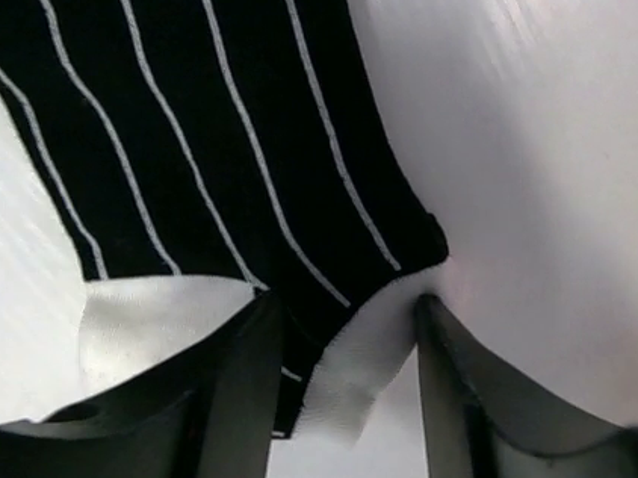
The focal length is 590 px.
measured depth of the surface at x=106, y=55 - 134 millimetres.
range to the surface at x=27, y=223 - 160 millimetres.
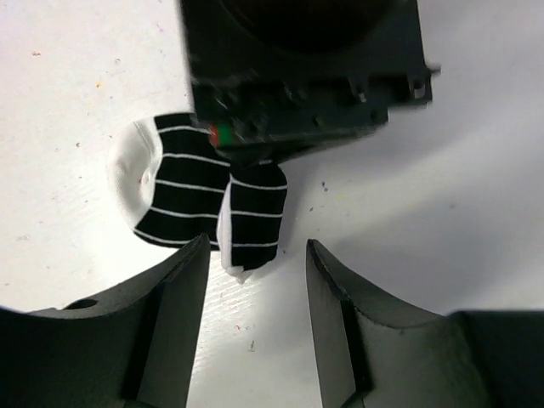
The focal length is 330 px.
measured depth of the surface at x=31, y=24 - 239 millimetres.
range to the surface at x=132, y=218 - 199 millimetres.
